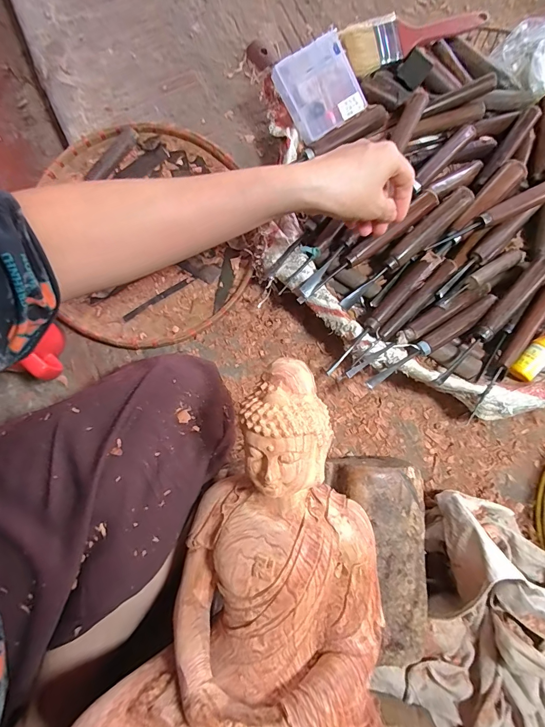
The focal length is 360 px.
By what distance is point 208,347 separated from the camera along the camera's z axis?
45.9 centimetres

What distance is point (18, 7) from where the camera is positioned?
1.824 feet

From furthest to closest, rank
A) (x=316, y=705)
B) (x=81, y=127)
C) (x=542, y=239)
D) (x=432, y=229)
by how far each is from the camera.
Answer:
1. (x=81, y=127)
2. (x=542, y=239)
3. (x=432, y=229)
4. (x=316, y=705)

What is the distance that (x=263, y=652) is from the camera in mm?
254

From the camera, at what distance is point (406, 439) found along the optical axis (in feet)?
1.444

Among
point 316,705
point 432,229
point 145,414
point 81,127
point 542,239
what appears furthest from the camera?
point 81,127

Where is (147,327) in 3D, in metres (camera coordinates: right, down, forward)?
(-0.158, -0.046, 0.459)

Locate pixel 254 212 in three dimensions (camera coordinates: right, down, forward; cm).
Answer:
(-1.4, -11.3, 26.9)

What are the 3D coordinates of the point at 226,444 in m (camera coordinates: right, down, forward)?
(-0.044, 0.078, 0.355)

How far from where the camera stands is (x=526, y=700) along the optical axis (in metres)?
0.350

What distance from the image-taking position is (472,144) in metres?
0.446

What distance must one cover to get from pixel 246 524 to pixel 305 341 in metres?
0.247

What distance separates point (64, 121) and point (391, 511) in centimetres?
65.2

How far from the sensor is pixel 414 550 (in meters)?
0.326

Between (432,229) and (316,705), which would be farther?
(432,229)

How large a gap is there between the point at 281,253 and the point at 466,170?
257mm

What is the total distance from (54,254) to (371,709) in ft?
1.201

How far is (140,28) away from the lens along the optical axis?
0.543m

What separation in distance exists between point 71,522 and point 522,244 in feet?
1.839

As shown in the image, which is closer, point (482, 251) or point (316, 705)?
point (316, 705)

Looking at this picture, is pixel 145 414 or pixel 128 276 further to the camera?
pixel 145 414

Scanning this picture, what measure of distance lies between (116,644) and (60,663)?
0.046 meters

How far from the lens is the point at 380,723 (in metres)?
0.244
